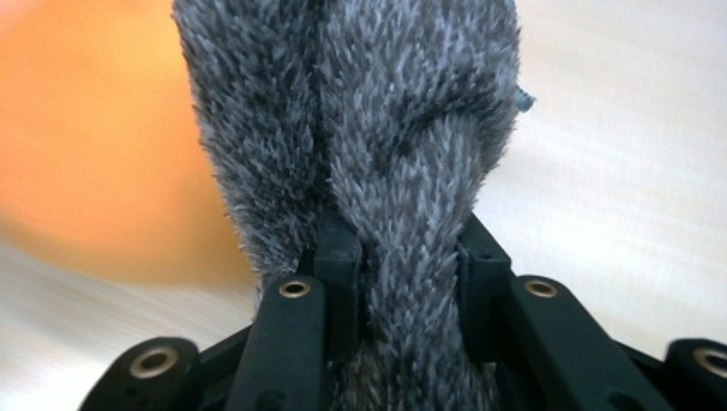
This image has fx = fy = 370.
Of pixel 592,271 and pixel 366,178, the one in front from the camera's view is pixel 366,178.
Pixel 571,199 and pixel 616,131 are 60 mm apart.
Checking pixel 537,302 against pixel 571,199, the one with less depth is pixel 537,302.
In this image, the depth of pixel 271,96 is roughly 78 mm.
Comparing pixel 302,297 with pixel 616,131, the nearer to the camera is pixel 302,297.
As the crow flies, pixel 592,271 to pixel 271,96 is 180 mm.
